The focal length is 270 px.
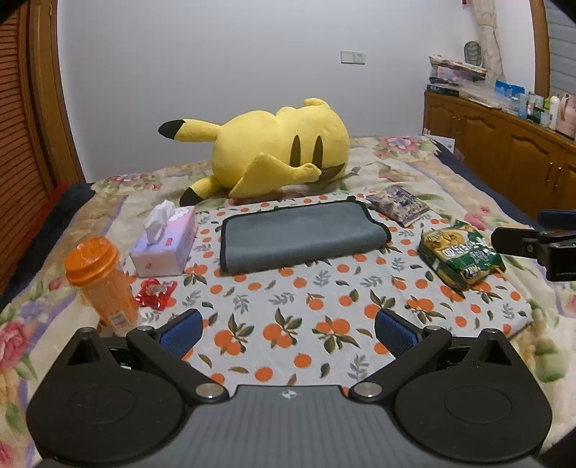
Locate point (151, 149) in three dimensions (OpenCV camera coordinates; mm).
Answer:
(-943, -673, 1551)

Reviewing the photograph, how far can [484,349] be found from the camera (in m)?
0.07

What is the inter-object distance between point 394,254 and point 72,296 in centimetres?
63.8

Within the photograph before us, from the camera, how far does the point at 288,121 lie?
2.221 ft

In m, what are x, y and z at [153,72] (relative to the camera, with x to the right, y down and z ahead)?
(-0.860, -1.113, 1.254)

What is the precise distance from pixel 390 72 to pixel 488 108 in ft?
2.49

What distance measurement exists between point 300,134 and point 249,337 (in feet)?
1.78

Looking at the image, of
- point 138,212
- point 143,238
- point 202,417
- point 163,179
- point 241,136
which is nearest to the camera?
point 202,417

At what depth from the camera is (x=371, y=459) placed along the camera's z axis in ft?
0.12

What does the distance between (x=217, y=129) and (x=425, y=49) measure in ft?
6.00

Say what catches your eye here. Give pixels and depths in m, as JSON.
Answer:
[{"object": "orange-print cloth", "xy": [288, 288], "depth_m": 0.406}]

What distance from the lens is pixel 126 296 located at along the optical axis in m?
0.31

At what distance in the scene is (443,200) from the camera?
0.65 metres

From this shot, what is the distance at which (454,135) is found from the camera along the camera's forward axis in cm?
144.5

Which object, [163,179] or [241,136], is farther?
[163,179]

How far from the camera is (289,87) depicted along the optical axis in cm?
150.0

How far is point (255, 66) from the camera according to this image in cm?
137.9

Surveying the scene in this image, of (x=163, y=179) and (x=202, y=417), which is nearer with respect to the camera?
(x=202, y=417)
